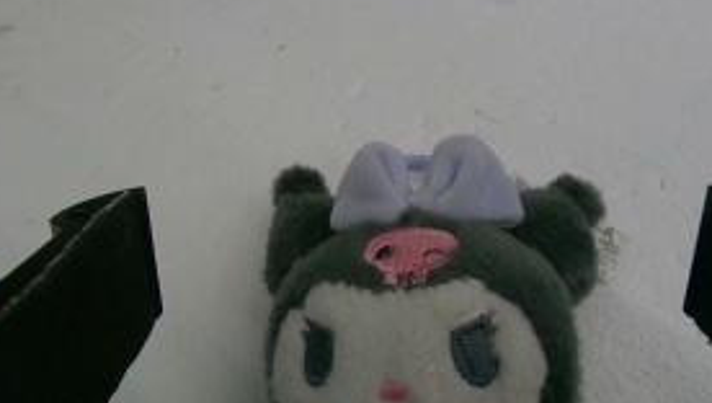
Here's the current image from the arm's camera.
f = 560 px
**What distance separates the small dark plush toy at (419,329) from the camera (mm)? Digits only.**
96

**Between the spot at (419,288) and the small dark plush toy at (419,329), how far is it (mm)? Digits only.**
8

**Straight-line distance, the spot at (398,231) to the spot at (604,45) (mm)? Digits only.**
155

